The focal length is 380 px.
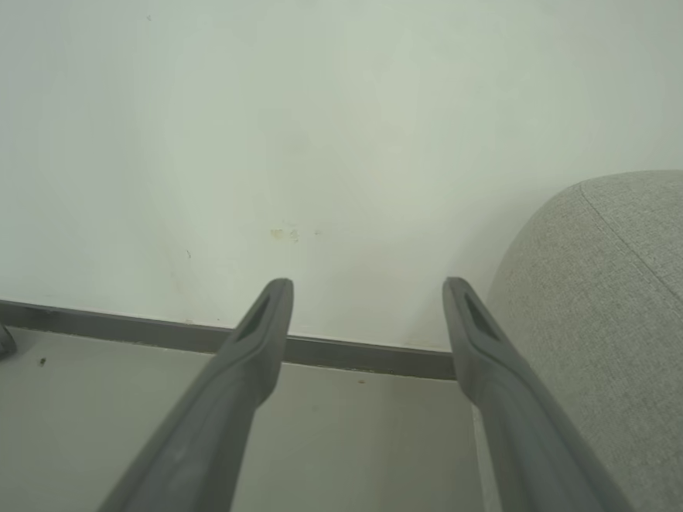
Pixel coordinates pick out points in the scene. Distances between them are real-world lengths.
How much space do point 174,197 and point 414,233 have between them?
287 millimetres

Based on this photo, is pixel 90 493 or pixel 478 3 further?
pixel 90 493

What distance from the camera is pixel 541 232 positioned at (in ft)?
0.948

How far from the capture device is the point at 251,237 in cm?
48.0

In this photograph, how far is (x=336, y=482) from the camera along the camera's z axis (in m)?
0.409

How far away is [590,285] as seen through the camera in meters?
0.203

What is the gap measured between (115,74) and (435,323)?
1.482 ft

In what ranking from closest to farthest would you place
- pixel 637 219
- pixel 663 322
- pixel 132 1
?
pixel 663 322 → pixel 637 219 → pixel 132 1

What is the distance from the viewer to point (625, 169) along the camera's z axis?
346 mm

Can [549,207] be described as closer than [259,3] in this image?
Yes

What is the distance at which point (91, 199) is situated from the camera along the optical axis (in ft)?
1.654

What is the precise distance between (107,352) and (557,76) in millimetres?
681

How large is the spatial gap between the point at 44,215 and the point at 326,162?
39.3cm

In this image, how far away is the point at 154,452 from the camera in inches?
2.53

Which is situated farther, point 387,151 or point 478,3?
point 387,151

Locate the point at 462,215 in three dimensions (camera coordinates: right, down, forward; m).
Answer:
(0.132, -0.044, 0.406)

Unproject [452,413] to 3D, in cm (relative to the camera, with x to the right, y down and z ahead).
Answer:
(14.6, 20.8, 47.7)

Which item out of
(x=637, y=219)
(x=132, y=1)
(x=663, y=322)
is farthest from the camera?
(x=132, y=1)

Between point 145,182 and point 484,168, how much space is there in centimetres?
38.5

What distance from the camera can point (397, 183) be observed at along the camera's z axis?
40.7 cm

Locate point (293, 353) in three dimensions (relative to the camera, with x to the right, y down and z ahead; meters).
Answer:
(-0.069, 0.141, 0.552)

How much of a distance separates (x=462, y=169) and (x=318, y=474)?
371mm

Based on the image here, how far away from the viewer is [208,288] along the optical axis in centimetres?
53.4
